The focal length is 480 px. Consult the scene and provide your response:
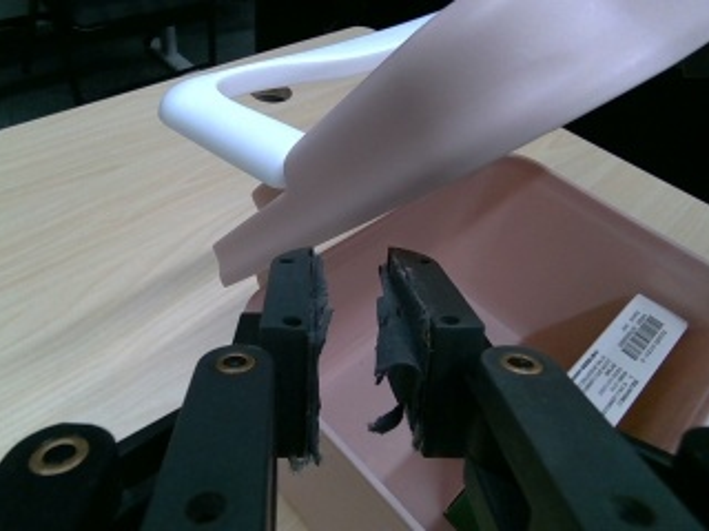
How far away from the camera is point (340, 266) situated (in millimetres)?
252

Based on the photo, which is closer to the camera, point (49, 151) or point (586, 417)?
point (586, 417)

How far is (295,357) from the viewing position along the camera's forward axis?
71mm

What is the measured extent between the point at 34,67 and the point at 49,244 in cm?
169.5

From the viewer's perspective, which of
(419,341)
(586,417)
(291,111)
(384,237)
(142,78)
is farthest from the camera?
(142,78)

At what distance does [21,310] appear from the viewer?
0.310 meters

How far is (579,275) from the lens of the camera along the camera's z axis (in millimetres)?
311

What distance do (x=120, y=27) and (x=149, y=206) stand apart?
3.315ft

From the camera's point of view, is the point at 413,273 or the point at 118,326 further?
the point at 118,326

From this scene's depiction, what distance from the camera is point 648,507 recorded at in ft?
0.164

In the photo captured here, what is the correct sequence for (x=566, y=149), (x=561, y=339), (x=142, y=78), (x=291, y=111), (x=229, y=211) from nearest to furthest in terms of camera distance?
(x=561, y=339), (x=229, y=211), (x=291, y=111), (x=566, y=149), (x=142, y=78)

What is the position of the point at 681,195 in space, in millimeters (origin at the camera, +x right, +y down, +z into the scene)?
(347, -74, 544)

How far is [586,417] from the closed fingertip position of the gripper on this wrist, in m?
0.060

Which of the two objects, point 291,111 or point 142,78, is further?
point 142,78

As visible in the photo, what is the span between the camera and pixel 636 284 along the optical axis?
29.1cm

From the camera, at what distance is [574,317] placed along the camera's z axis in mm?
327

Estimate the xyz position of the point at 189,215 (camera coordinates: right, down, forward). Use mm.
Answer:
(-141, -42, 398)

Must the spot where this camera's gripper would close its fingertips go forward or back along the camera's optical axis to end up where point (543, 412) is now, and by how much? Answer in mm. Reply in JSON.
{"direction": "back", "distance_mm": 50}

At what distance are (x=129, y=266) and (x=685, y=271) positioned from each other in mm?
356

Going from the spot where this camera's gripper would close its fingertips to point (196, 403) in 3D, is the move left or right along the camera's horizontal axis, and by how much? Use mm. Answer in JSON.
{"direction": "left", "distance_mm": 19}

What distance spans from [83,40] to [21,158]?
2.967ft

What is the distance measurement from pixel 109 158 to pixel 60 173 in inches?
1.77

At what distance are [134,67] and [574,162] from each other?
1.706 meters

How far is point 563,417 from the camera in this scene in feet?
0.207

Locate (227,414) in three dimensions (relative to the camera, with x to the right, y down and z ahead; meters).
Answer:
(-0.016, 0.018, 0.058)

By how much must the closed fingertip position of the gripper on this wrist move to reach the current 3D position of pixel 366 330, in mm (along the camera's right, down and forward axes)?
(9, 39, 231)

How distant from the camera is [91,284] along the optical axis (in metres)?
0.335
